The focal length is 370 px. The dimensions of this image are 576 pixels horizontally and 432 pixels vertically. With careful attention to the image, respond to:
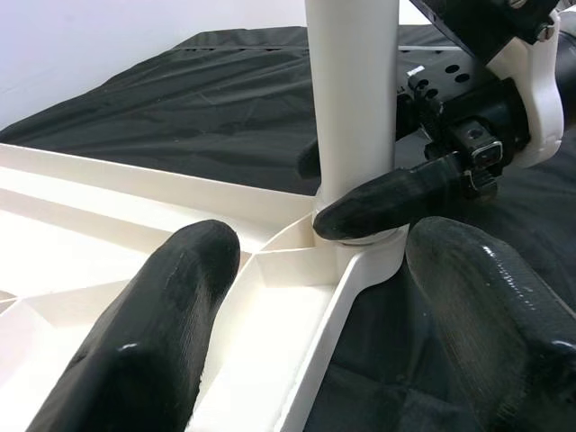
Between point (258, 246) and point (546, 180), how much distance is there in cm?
18.6

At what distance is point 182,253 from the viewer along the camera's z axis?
0.248 feet

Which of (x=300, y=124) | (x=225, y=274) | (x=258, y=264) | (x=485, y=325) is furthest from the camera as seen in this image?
(x=300, y=124)

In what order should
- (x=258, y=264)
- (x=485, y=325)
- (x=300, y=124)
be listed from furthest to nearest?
(x=300, y=124) > (x=258, y=264) > (x=485, y=325)

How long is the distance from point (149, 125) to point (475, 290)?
381 mm

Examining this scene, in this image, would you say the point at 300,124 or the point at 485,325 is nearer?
the point at 485,325

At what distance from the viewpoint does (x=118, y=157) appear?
0.334 meters

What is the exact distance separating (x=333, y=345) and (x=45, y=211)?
240 millimetres

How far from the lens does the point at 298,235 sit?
196 millimetres

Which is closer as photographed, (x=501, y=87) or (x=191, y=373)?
(x=191, y=373)

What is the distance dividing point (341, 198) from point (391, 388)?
0.275 ft

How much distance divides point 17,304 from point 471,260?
0.709ft

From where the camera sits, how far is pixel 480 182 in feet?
0.501

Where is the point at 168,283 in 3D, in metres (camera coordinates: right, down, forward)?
(-0.022, 0.012, 0.065)

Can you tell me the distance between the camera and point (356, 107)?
0.147 m

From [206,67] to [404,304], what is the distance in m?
0.462

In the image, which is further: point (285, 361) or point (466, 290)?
point (285, 361)

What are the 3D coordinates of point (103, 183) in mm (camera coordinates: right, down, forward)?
(-146, -25, 282)

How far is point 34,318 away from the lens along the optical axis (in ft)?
0.630

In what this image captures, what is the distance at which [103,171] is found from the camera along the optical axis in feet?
0.905

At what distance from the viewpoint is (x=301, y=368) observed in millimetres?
136

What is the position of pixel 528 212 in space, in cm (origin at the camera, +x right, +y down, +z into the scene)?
(13.8, -0.1, 21.4)

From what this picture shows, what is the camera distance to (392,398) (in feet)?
0.497
